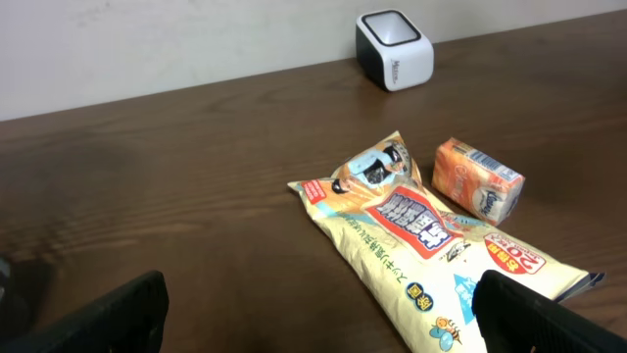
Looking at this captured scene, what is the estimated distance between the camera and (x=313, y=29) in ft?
1.849

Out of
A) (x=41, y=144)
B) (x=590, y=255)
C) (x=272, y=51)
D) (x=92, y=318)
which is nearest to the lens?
(x=92, y=318)

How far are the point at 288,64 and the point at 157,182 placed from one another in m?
0.337

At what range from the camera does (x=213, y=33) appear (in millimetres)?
528

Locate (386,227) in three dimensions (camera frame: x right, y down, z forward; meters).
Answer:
(0.055, 0.040, 0.251)

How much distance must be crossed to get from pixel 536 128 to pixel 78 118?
67.2cm

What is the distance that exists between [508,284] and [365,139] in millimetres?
331

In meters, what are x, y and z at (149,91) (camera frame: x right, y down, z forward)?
(-0.295, -0.151, 0.559)

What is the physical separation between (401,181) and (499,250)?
9.9 centimetres

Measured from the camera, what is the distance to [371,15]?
0.505 meters

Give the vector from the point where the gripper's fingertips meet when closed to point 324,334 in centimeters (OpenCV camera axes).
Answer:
(0.7, 7.9, 13.2)

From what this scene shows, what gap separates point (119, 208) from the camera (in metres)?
0.344

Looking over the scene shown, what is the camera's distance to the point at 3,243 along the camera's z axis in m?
0.317

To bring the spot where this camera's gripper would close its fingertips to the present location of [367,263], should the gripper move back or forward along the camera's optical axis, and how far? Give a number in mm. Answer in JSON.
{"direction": "forward", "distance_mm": 142}

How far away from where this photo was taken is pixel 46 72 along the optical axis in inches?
19.74

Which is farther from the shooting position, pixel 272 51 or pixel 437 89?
pixel 272 51

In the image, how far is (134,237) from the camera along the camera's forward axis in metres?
0.311

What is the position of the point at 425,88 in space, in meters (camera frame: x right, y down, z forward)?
(0.171, -0.138, 0.496)

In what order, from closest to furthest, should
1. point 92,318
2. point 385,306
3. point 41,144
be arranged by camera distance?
point 92,318 < point 385,306 < point 41,144

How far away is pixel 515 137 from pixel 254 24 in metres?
0.433

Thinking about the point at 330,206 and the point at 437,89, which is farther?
the point at 437,89

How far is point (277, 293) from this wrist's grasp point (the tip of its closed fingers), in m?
0.173

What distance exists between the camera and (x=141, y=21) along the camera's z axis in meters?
0.492

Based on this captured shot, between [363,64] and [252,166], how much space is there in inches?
11.25

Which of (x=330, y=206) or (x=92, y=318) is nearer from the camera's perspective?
(x=92, y=318)

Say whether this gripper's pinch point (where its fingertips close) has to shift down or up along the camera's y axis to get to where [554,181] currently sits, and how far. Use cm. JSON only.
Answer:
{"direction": "up", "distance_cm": 2.9}

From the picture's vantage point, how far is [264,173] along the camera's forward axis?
14.55 inches
